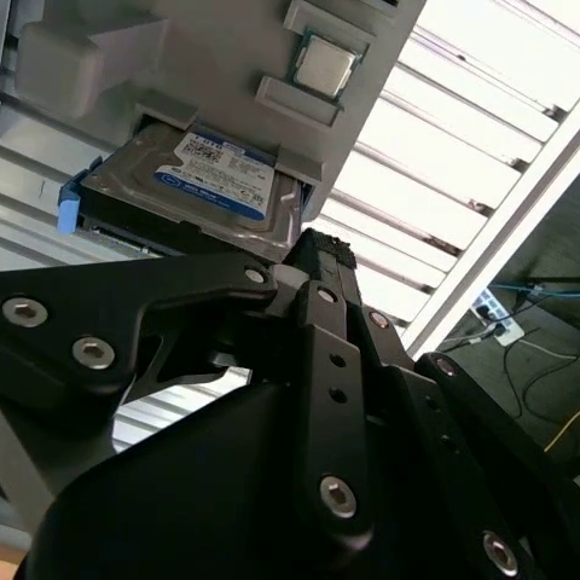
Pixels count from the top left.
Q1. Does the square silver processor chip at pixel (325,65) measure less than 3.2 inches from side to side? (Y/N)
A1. Y

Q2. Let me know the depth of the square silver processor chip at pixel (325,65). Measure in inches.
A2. 11.9

